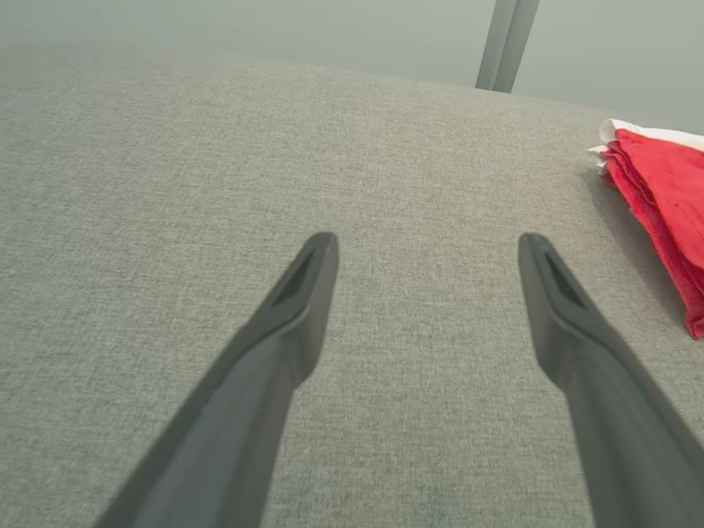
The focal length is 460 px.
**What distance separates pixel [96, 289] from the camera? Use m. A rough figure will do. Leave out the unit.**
0.20

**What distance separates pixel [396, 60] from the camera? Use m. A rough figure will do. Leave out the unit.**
0.68

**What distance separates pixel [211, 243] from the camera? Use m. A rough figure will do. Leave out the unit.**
0.22

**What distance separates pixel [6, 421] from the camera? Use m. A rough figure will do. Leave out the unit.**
0.17

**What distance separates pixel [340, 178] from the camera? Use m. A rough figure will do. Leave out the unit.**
0.27

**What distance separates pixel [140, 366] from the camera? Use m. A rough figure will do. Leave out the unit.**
0.18

